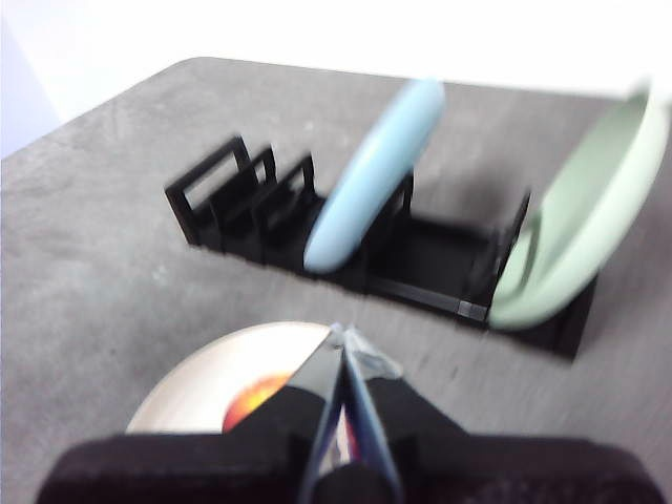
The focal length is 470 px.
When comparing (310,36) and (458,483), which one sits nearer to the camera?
(458,483)

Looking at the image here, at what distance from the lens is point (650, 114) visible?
0.262 metres

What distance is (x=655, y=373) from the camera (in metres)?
0.346

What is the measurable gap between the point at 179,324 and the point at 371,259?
0.615 feet

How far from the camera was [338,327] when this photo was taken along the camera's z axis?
411 mm

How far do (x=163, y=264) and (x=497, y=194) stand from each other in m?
0.371

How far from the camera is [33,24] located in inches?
46.66

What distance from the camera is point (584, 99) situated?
65.9 centimetres

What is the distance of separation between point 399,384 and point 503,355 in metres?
0.303

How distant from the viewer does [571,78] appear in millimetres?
675

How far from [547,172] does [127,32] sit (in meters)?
0.953

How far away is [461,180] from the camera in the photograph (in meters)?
0.553

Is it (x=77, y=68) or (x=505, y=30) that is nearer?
(x=505, y=30)

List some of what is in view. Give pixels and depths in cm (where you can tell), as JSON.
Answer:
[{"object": "apple", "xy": [253, 399]}, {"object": "plate", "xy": [198, 389], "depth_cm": 36.8}]

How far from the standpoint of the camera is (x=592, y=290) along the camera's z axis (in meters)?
0.320

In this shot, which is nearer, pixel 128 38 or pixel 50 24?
pixel 128 38

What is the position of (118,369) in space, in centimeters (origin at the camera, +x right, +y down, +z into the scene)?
(-19.4, 10.2, 40.9)

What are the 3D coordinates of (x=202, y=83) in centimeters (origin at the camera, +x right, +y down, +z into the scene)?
(-26.0, -30.7, 87.1)
